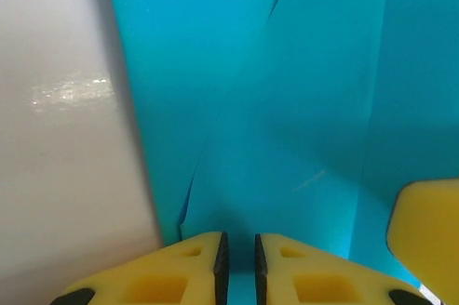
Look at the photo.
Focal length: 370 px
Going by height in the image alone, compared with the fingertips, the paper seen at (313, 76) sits higher.
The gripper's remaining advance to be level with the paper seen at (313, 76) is 0.025 meters.
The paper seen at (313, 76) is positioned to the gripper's right.
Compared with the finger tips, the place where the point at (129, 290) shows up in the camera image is lower.
